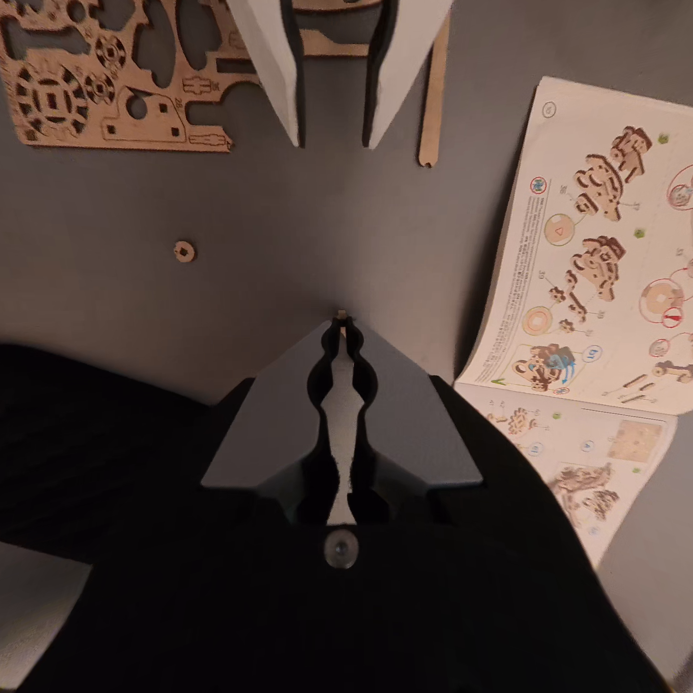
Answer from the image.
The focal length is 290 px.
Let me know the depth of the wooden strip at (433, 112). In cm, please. approximately 13.4 centimetres
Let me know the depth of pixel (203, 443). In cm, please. approximately 7.4 centimetres
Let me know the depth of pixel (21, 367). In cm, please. approximately 15.2 centimetres
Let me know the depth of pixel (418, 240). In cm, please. approximately 15.2 centimetres
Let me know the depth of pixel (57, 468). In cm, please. approximately 16.4 centimetres
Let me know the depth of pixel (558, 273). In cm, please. approximately 14.4 centimetres
